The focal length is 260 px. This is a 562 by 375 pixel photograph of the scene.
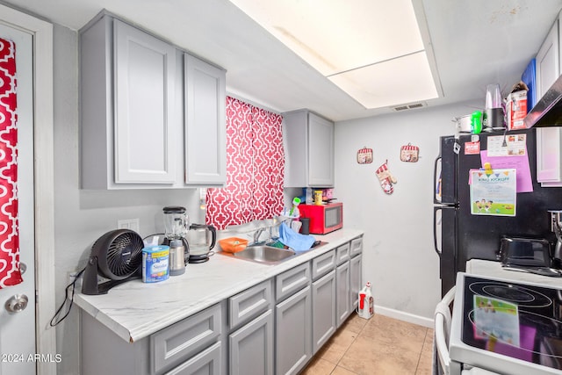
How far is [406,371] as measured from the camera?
204 cm

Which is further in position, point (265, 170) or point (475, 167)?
point (265, 170)

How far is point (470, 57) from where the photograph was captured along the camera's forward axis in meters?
1.63

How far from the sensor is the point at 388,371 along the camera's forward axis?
2035 millimetres

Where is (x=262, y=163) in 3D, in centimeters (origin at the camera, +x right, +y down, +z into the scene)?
(-18, -23, 258)

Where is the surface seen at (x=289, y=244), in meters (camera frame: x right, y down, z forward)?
(0.07, 0.49, 2.27)

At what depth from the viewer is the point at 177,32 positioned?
53.8 inches

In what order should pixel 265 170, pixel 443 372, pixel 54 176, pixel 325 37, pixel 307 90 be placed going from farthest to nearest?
pixel 265 170 > pixel 307 90 > pixel 325 37 > pixel 54 176 > pixel 443 372

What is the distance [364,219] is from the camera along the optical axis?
305 cm

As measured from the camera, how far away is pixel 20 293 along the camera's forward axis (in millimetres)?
1189

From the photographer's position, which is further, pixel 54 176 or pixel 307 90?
pixel 307 90

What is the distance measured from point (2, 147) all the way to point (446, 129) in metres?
3.19

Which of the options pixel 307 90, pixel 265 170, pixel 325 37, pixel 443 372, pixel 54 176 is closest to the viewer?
pixel 443 372

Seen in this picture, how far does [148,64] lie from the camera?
1375 mm

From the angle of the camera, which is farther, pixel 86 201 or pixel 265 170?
pixel 265 170

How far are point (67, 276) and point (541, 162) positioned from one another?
2.59 metres

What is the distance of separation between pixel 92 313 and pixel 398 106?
2793mm

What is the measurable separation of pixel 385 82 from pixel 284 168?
4.12 feet

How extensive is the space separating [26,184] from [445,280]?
8.06 ft

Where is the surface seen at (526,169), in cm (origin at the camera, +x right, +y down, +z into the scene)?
(143, -10, 154)

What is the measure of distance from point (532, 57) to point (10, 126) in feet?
9.20

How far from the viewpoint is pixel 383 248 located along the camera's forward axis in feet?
9.59

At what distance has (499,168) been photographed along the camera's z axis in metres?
1.61
